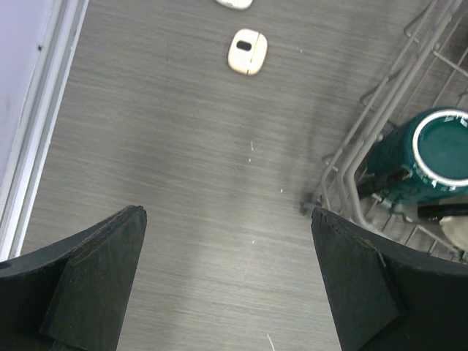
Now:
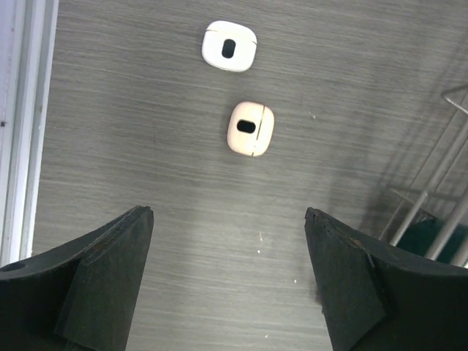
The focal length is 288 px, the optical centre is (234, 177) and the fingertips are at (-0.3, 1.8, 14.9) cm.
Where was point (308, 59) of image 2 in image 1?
[297, 6]
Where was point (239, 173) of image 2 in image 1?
[236, 90]
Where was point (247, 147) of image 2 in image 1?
[243, 65]
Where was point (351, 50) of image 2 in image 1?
[332, 2]
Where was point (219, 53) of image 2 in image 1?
out of view
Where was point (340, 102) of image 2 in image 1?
[323, 41]
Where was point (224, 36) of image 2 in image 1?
out of view
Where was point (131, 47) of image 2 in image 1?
out of view
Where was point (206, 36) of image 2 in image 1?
out of view
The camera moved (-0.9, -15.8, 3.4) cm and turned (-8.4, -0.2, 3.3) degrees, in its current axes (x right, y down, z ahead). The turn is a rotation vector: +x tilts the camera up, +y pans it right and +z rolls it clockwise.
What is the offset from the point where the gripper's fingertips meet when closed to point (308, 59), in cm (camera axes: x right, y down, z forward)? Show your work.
In image 1: (297, 6)
Lens distortion: small
Corrected for the turn = (297, 6) rotated by (8.4, 0.2, -3.3) degrees = (293, -61)
Parallax in y = -61 − 59 = -120 px
Pixels from centre = -61 − 177 = -238 px
Depth = (focal length × move down − pixels from centre × move ahead) / parallax = (288 × (-15.8) − (-238) × 3.4) / (-120) = (-4550.4 − (-809.2)) / (-120) = -3741.2 / (-120) = 31.2 cm
Right of the camera = (x − centre x) × depth / focal length = (308 − 234) × 31.2 / 288 = 8.0 cm
Down from the camera = (y − centre y) × depth / focal length = (59 − 177) × 31.2 / 288 = -12.8 cm
From the fingertips = (right, down, depth) − fingertips = (8.0, -12.8, 31.2) − (-0.3, 1.8, 14.9) = (8.3, -14.6, 16.3) cm
Is that point where the fingertips would close? no
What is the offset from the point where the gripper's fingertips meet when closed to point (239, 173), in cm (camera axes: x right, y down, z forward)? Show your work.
In image 1: (236, 90)
Lens distortion: small
Corrected for the turn = (236, 90) rotated by (8.4, 0.2, -3.3) degrees = (231, 41)
Parallax in y = 41 − 173 = -132 px
Pixels from centre = 41 − 177 = -136 px
Depth = (focal length × move down − pixels from centre × move ahead) / parallax = (288 × (-15.8) − (-136) × 3.4) / (-132) = (-4550.4 − (-462.4)) / (-132) = -4088 / (-132) = 31.0 cm
Right of the camera = (x − centre x) × depth / focal length = (239 − 234) × 31.0 / 288 = 0.5 cm
Down from the camera = (y − centre y) × depth / focal length = (173 − 177) × 31.0 / 288 = -0.4 cm
From the fingertips = (right, down, depth) − fingertips = (0.5, -0.4, 31.0) − (-0.3, 1.8, 14.9) = (0.8, -2.2, 16.1) cm
Is that point where the fingertips would close? no
